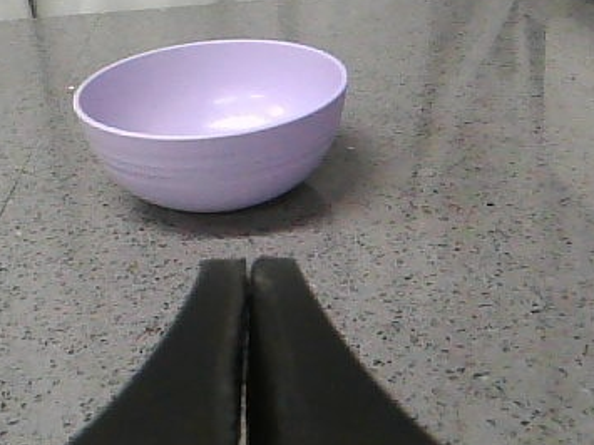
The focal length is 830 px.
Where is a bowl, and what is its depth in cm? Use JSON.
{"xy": [193, 117], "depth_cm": 45.9}
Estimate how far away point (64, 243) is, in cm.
39.0
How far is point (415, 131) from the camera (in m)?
0.477
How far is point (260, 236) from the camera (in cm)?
38.1
